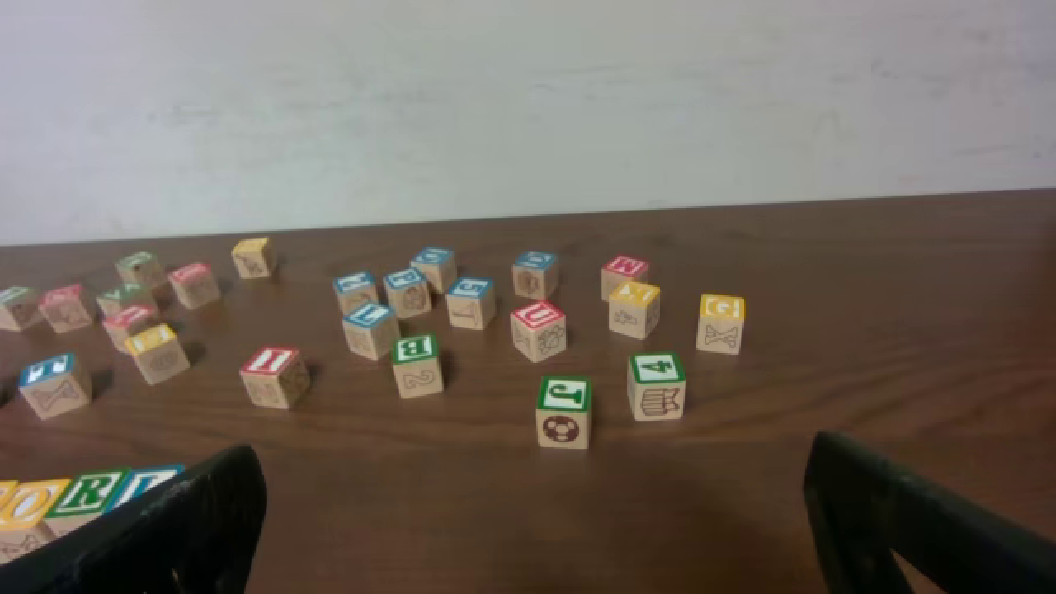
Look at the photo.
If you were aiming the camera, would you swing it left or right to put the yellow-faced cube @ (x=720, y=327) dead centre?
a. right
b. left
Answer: a
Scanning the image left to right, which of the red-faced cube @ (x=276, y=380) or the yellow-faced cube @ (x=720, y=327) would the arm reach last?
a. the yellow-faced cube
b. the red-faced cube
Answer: a
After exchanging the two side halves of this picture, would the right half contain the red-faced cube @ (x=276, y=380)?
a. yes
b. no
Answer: a
